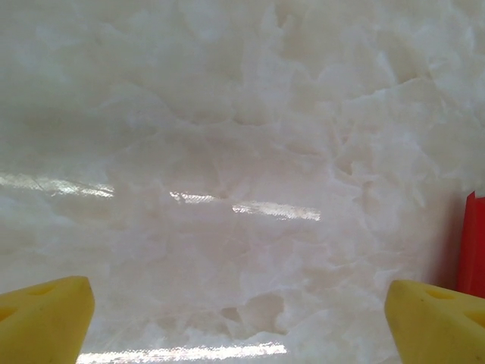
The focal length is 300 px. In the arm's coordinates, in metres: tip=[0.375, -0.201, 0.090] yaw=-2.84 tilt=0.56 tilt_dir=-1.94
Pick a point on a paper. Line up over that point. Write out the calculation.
Paper: pixel (474, 243)
Where the gripper would land: (188, 242)
Gap right in the image ≈ 0.200 m
Gap up in the image ≈ -0.011 m
Image right, in the arm's axes = (cos(yaw), sin(yaw)) = (cos(-2.84), sin(-2.84)) = (-0.955, -0.297)
Image up, in the arm's axes = (-sin(yaw), cos(yaw)) = (0.297, -0.955)
Move = gap right × image right + gap up × image up = 0.200 × (-0.955, -0.297) + (-0.011) × (0.297, -0.955) = (-0.194, -0.049) m
Target = tip + move = (0.375, -0.201) + (-0.194, -0.049) = (0.181, -0.250) m
Distance to move = √((-0.194)² + (-0.049)²) = 0.200 m
Lined up already (within 0.02 m)? 0.200 ≥ 0.02, so no
